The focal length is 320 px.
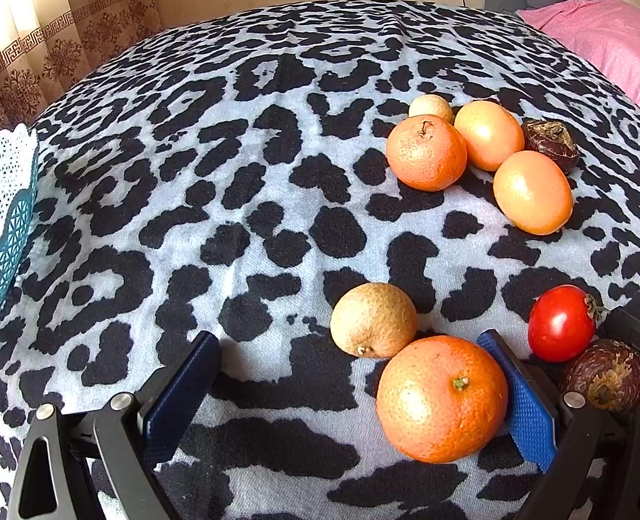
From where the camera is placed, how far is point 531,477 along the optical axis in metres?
0.07

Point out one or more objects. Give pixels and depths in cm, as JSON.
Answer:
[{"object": "leopard-print blanket", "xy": [245, 197], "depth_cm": 15.4}]

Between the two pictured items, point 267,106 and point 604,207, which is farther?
point 267,106

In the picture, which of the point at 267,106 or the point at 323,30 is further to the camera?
the point at 323,30

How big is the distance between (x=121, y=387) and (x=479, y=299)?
15.1 centimetres

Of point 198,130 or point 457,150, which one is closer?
point 457,150

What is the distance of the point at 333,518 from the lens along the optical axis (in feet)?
0.24

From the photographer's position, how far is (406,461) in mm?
84

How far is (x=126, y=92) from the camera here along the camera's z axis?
0.823 ft

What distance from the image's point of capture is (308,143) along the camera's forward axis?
0.569ft

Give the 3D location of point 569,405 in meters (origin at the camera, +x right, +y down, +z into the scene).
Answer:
(0.064, 0.040, 0.057)

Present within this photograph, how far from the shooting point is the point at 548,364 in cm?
9.5

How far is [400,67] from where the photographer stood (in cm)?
21.6

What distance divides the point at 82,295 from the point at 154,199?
0.07 meters

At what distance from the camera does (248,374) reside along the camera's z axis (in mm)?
108

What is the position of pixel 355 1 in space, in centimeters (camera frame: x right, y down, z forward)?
(4.4, -38.1, 35.1)

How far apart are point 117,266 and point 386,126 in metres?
0.17

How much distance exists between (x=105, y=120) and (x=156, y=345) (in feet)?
0.77
